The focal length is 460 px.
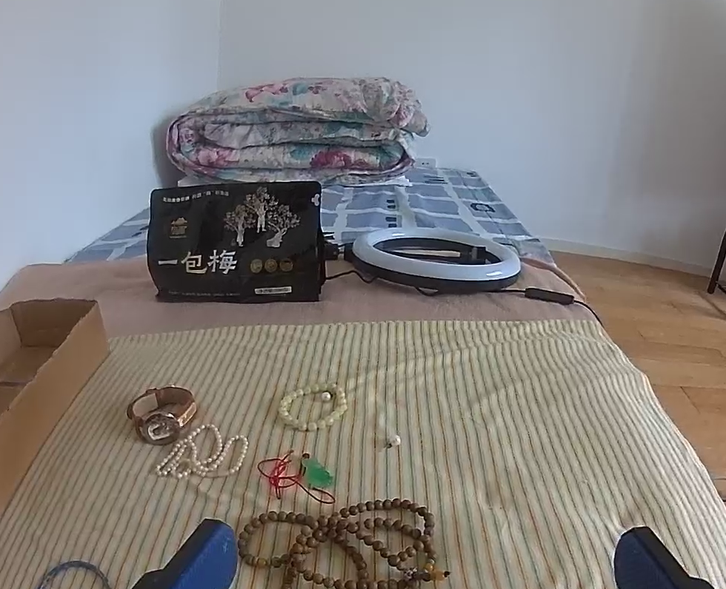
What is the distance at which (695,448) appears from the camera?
75.4cm

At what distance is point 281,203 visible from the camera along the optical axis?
55.9 centimetres

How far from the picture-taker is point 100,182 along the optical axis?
983 millimetres

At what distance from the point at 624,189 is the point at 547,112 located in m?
0.476

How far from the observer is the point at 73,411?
14.83 inches

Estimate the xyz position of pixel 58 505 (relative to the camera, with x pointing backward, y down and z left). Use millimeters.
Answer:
(-273, 146, 248)

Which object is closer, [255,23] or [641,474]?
[641,474]

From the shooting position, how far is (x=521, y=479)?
305 mm

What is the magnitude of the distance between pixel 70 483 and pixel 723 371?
1.497 metres

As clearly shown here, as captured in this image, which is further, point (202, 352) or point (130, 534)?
point (202, 352)

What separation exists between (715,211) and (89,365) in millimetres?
2325

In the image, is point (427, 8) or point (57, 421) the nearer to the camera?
point (57, 421)

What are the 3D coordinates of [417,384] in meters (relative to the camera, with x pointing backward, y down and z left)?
(-0.412, 0.083, -0.050)

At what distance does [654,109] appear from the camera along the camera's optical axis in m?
1.525

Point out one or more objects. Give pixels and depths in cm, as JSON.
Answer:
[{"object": "brown-strapped watch", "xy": [163, 415], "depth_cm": 34.2}]

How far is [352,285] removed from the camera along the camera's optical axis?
62.4cm

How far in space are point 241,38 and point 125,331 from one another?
1.493 m

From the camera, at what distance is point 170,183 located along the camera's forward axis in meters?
1.367
